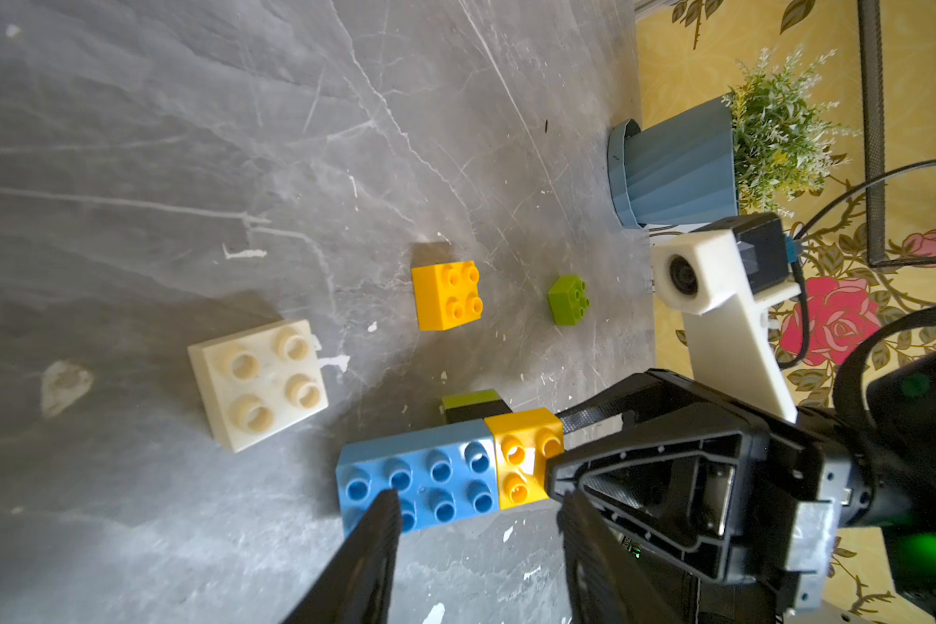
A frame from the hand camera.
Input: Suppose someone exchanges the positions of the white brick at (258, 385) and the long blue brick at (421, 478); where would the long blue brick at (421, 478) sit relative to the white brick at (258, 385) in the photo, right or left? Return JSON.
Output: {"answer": "left"}
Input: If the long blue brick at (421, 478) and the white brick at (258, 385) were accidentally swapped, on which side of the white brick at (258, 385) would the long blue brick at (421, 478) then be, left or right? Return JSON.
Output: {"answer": "left"}
